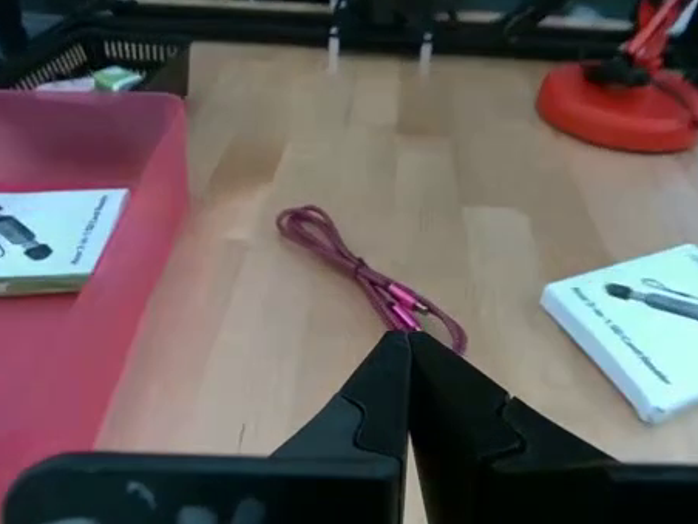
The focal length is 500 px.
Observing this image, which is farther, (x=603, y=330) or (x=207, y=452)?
(x=603, y=330)

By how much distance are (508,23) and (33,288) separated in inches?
21.70

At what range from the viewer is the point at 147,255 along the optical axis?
272 millimetres

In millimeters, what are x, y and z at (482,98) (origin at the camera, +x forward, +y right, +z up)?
(510, 136, 166)

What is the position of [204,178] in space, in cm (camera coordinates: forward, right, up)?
(38.2, -11.1, 6.4)

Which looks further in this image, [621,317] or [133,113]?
[133,113]

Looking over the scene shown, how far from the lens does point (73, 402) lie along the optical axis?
19.1cm

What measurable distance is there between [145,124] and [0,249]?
121 mm

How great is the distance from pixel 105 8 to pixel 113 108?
39.8 centimetres

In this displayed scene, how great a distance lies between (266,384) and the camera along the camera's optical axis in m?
0.25

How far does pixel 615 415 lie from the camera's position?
0.788 feet

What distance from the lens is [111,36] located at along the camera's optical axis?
46.8 centimetres

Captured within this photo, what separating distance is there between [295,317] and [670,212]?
293 mm

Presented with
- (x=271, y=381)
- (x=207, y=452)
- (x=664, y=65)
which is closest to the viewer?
(x=207, y=452)

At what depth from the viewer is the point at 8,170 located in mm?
360

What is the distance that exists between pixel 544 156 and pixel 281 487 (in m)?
0.44

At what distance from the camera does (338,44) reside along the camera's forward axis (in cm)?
58.8

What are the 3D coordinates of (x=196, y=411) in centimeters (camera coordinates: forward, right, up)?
(23.3, -7.2, -7.1)

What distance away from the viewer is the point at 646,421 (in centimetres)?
23.7

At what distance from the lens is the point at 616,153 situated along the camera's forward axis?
433 millimetres

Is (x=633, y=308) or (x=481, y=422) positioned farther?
(x=633, y=308)

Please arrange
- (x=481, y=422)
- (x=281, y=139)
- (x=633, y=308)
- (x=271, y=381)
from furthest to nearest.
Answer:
(x=281, y=139) > (x=633, y=308) > (x=271, y=381) > (x=481, y=422)

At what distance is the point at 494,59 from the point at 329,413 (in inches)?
24.20
